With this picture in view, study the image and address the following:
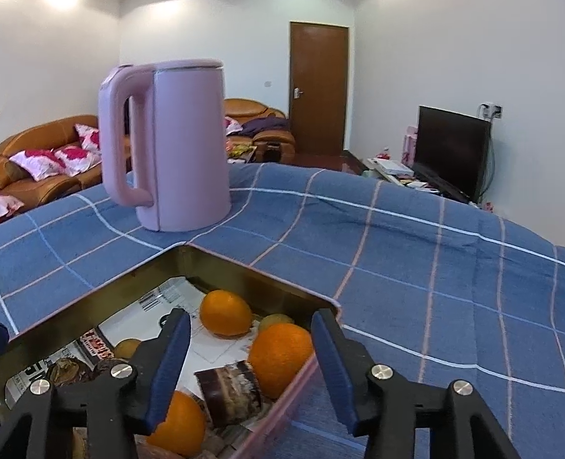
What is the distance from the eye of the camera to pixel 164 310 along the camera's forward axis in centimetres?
21.6

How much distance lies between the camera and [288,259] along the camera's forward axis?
0.991ft

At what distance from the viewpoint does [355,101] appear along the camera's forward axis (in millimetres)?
3770

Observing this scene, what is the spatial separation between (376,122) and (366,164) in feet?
1.760

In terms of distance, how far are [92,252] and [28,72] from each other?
10.212ft

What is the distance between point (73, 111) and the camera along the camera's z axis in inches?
102.04

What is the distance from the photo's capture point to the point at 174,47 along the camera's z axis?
340.3 cm

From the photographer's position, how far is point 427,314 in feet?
0.763

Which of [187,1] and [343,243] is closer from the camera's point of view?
[343,243]

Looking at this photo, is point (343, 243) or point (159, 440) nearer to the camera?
point (159, 440)

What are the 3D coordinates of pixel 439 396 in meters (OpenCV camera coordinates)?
(0.049, 0.048, 0.067)

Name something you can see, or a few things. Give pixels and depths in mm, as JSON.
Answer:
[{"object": "orange", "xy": [278, 358], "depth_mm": 142}]

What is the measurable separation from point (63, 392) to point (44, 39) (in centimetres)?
363.7

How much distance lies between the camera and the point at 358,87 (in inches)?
141.66

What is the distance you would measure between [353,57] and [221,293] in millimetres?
4433

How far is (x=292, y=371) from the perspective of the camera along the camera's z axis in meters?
0.139

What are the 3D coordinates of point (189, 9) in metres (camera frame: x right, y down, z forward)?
(-1.230, -3.259, 3.166)

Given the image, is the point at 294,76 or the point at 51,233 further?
the point at 294,76
